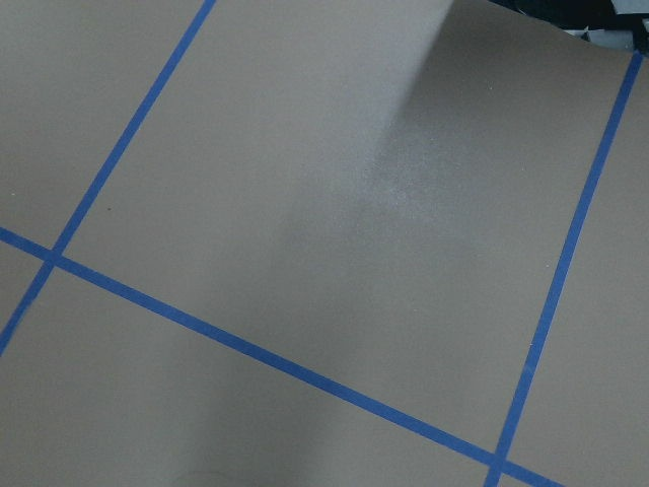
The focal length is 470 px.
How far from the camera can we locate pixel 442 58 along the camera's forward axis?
1.475 ft

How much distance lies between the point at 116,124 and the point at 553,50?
1.381 ft

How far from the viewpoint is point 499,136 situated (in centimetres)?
43.3

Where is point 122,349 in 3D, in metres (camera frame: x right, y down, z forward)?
(-0.165, 0.088, 0.381)

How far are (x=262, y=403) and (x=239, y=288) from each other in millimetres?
95

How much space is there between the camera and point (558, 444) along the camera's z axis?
37.5cm

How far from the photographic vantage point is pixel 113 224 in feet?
1.32

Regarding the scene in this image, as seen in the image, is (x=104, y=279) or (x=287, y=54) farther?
(x=287, y=54)

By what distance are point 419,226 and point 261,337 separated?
16.6 centimetres

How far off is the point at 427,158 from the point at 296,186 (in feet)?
0.40

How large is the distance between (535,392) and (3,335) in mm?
438

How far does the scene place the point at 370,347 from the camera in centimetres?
38.8

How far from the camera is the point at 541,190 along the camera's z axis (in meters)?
0.42

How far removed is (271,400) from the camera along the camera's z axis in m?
0.38

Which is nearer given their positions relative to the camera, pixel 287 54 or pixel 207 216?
pixel 207 216

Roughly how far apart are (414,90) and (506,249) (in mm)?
169

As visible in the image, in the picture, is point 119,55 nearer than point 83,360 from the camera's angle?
No

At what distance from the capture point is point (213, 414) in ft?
1.22

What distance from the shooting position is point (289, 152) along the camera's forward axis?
0.42 m

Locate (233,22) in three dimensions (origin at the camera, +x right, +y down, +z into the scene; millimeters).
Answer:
(-88, -211, 452)

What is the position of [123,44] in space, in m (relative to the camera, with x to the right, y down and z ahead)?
(-0.191, -0.187, 0.443)
